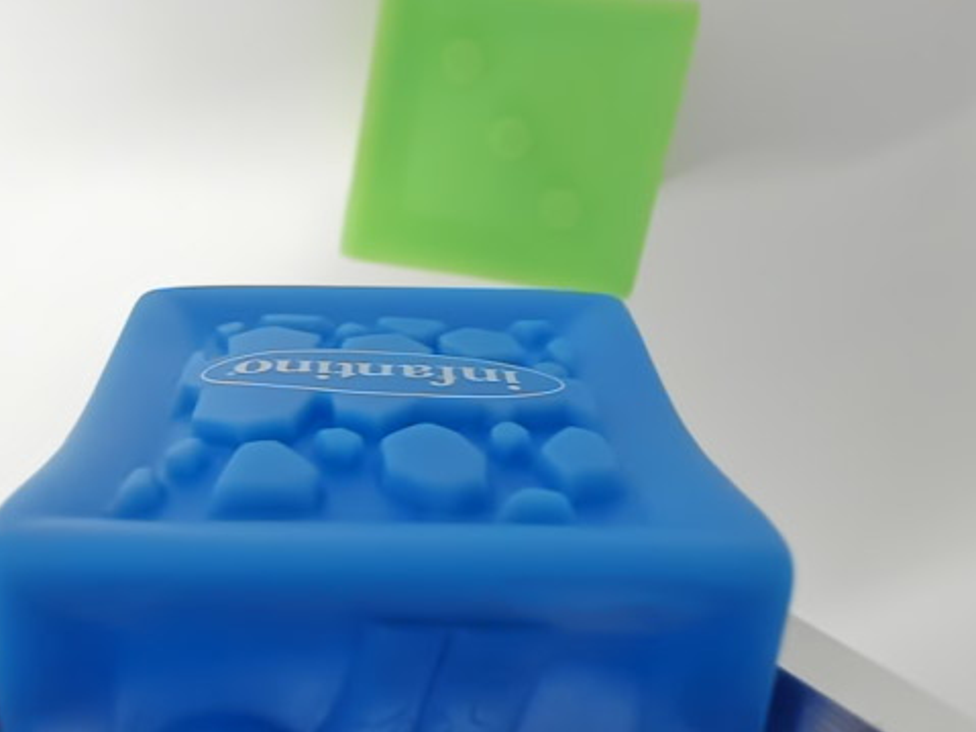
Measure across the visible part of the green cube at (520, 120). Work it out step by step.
Real span ≈ 5.5 cm
Endpoints: (364, 94), (668, 145)
Span in pixels = √((668 - 364)² + (145 - 94)²) = 308 px
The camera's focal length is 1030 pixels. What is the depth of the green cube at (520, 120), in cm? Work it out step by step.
Distance from the camera = focal length × real span / span in pixels = 1030 × 5.5 / 308 = 18.4 cm
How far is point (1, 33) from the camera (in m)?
0.230
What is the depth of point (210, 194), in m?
0.239
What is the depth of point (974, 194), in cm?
23.8
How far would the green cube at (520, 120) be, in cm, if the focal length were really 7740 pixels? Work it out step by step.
Distance from the camera = focal length × real span / span in pixels = 7740 × 5.5 / 308 = 138.2 cm
